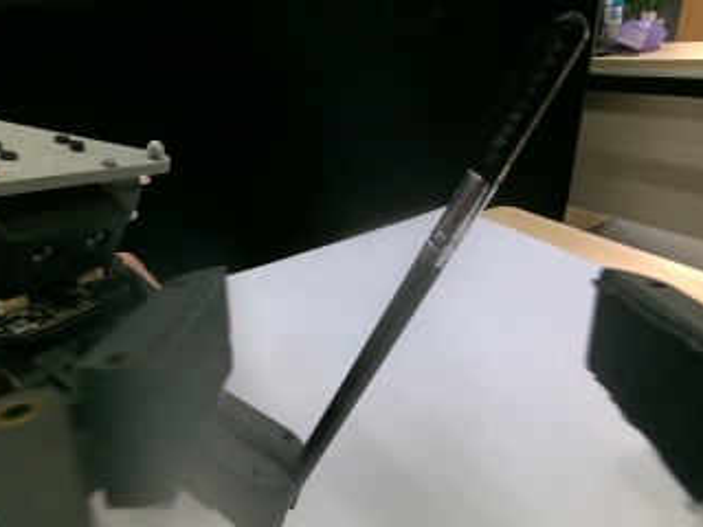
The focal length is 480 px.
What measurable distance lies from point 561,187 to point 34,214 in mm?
1376

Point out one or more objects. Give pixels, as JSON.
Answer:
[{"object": "wand", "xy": [418, 286]}]

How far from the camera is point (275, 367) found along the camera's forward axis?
1.200 ft

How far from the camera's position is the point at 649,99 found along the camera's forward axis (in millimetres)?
1372

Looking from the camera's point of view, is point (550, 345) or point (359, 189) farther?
point (359, 189)

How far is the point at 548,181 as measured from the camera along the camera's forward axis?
1.300m

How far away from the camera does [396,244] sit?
54.4cm

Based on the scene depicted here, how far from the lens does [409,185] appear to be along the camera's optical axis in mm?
1473

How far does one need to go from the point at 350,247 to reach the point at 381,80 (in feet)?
2.951

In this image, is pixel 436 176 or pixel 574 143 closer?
pixel 574 143

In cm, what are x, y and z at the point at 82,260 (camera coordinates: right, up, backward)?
(-9.4, 0.1, -17.0)

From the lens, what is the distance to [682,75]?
101.5cm

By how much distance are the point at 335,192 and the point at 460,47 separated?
2.122 feet

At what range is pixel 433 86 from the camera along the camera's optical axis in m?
1.427

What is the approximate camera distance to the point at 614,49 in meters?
1.597

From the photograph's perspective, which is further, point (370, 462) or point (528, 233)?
point (528, 233)

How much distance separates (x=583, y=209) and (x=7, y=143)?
181.5 cm

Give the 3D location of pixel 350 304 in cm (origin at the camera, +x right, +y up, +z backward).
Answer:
(-0.1, -3.7, -43.7)
